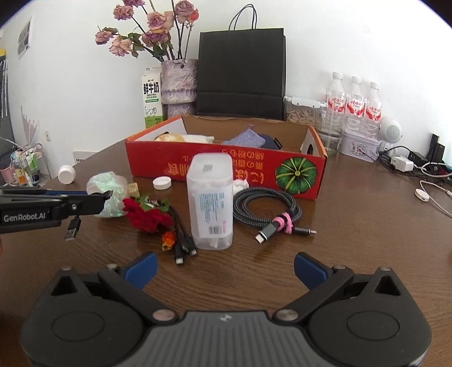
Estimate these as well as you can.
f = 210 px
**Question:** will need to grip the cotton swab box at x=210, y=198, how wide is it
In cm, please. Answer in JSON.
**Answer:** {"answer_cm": 4.0}

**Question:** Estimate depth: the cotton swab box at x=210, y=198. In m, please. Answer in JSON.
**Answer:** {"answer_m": 0.181}

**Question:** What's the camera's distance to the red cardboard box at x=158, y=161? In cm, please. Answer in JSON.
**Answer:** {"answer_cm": 32.8}

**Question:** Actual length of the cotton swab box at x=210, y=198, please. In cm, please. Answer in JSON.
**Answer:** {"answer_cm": 10.1}

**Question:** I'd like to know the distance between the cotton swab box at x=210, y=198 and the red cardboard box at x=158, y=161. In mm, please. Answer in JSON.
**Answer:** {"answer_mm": 188}

